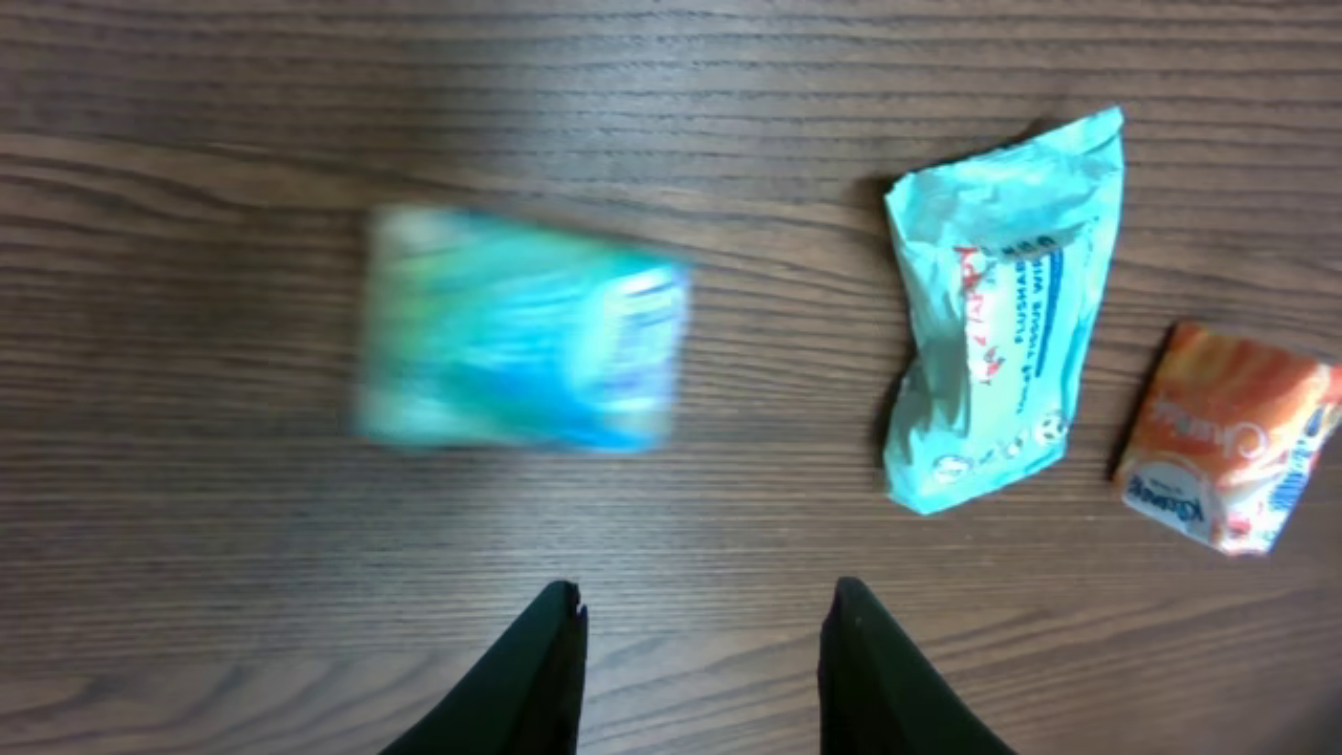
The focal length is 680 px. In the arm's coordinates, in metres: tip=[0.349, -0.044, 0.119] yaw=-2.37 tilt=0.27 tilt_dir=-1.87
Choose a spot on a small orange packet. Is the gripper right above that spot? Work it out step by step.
Small orange packet: at (1242, 407)
Going straight down, the gripper lands at: (574, 358)
Error right in the picture ≈ 0.229 m
Error up in the picture ≈ -0.022 m
Picture right, in the arm's axes = (cos(yaw), sin(yaw)) = (cos(-2.37), sin(-2.37)) = (-0.717, -0.697)
Picture up, in the arm's axes = (-sin(yaw), cos(yaw)) = (0.697, -0.717)
Move = error right * picture right + error up * picture up = 0.229 * (-0.717, -0.697) + (-0.022) * (0.697, -0.717) = (-0.180, -0.144) m
Goal = tip + move = (0.349, -0.044) + (-0.180, -0.144) = (0.169, -0.188) m
Distance to move = sqrt((-0.180)^2 + (-0.144)^2) = 0.231 m
Lined up (within 0.02 m)? 0.231 >= 0.02, so no
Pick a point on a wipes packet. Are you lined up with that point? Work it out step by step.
Wipes packet: at (1003, 217)
Going straight down, the gripper lands at: (574, 358)
Error right in the picture ≈ 0.130 m
Error up in the picture ≈ 0.044 m
Picture right, in the arm's axes = (cos(yaw), sin(yaw)) = (cos(-2.37), sin(-2.37)) = (-0.717, -0.697)
Picture up, in the arm's axes = (-sin(yaw), cos(yaw)) = (0.697, -0.717)
Move = error right * picture right + error up * picture up = 0.130 * (-0.717, -0.697) + 0.044 * (0.697, -0.717) = (-0.063, -0.122) m
Goal = tip + move = (0.349, -0.044) + (-0.063, -0.122) = (0.286, -0.166) m
Distance to move = sqrt((-0.063)^2 + (-0.122)^2) = 0.137 m
Lined up (within 0.02 m)? 0.137 >= 0.02, so no
